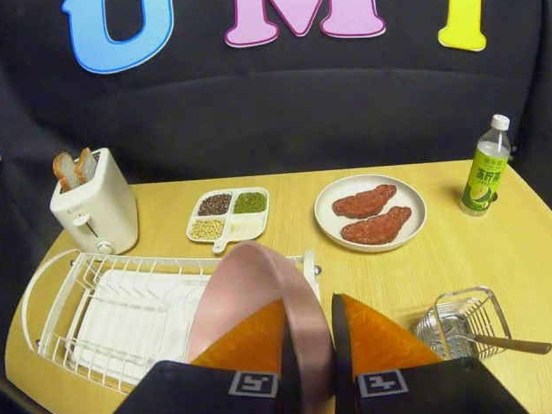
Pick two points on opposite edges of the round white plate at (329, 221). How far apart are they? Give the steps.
Actual span ≈ 19.6 cm
Edge pixels: (315, 213), (426, 213)
Span in pixels = 426 - 315 = 111 px
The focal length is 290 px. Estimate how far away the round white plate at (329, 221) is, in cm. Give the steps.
Depth = focal length · actual span / span in pixels = 290 · 19.6 / 111 = 51.2 cm
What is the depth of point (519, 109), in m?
0.731
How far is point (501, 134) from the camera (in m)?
0.391
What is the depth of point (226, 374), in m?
0.062
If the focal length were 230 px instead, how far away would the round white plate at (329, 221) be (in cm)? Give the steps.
Depth = focal length · actual span / span in pixels = 230 · 19.6 / 111 = 40.6 cm
